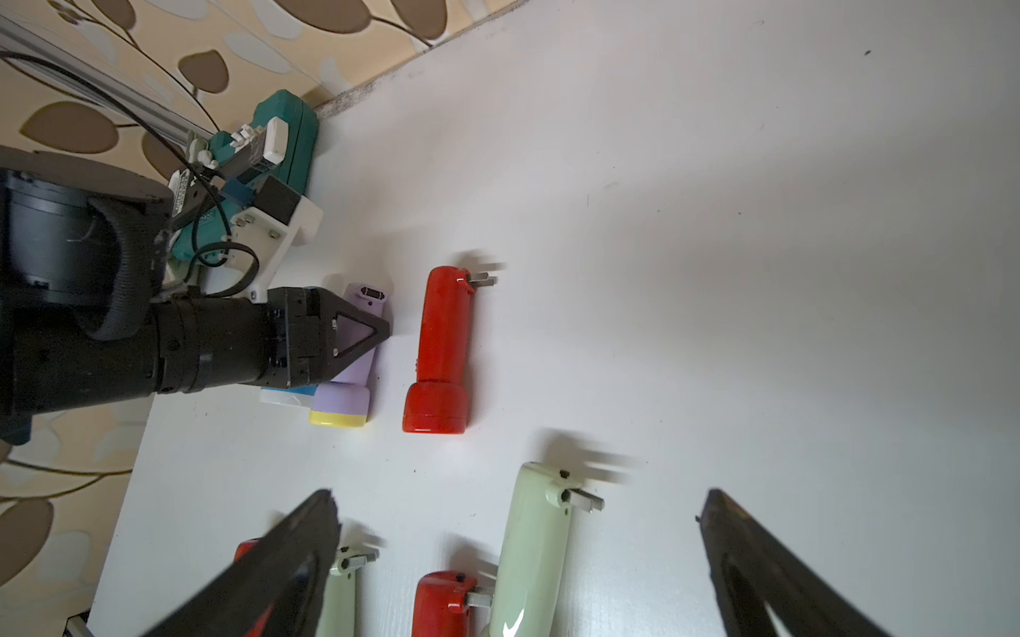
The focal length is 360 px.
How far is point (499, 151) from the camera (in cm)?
32.9
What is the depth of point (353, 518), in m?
0.310
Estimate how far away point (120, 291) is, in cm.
19.3
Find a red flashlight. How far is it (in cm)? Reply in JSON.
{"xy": [437, 396], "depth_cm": 25.5}
